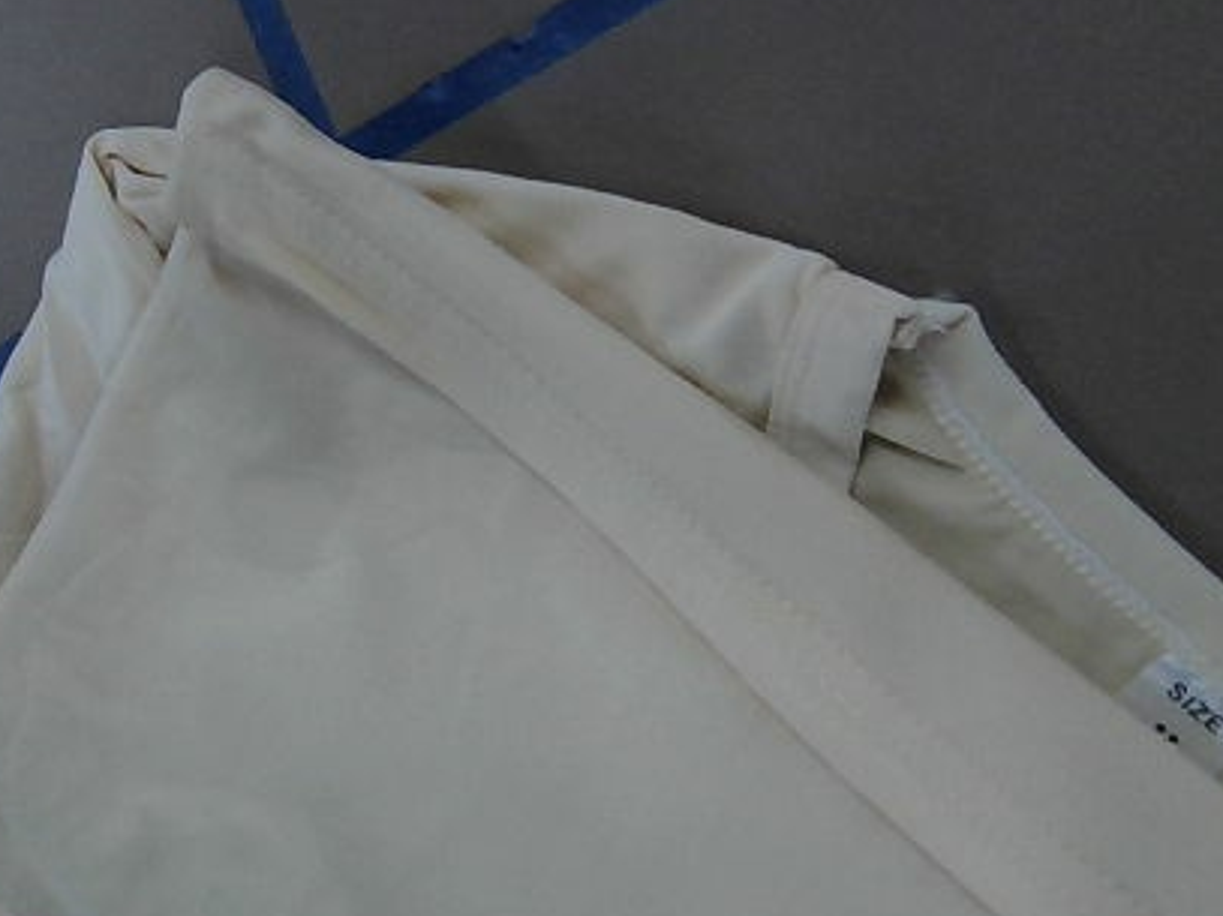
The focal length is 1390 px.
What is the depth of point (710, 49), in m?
0.27
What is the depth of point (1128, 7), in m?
0.23
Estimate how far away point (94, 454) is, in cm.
31.6
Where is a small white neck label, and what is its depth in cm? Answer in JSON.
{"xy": [1197, 719], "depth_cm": 23.6}
